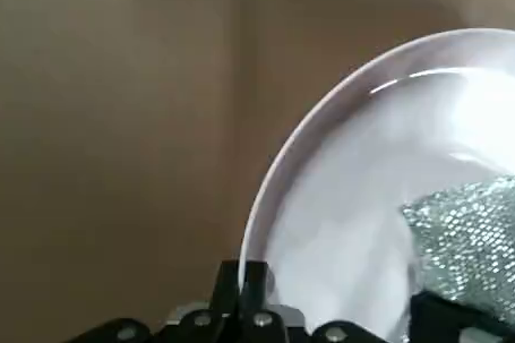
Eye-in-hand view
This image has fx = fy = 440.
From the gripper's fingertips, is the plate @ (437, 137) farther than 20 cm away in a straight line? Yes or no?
no
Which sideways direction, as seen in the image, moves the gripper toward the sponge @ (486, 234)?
right
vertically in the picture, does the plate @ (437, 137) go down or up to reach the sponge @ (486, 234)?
down
